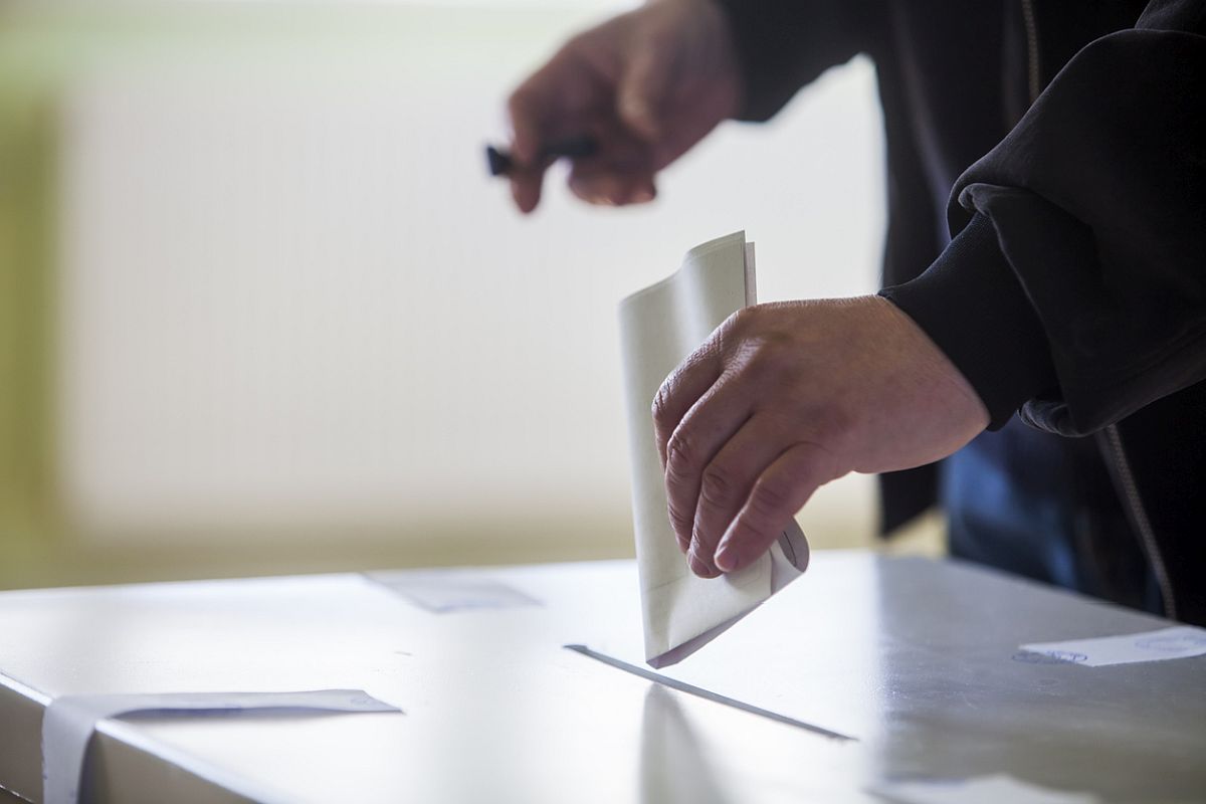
<question>In terms of depth, which comes first from the camera: the black pen seen at <544, 155> or the jacket cuff seen at <981, 322>?</question>
<answer>the jacket cuff</answer>
<question>the black pen seen at <544, 155>, width</question>
<answer>1.0 cm</answer>
<question>Along the viewing direction, how far away is the ballot box slot?</question>
<answer>86.3 cm</answer>
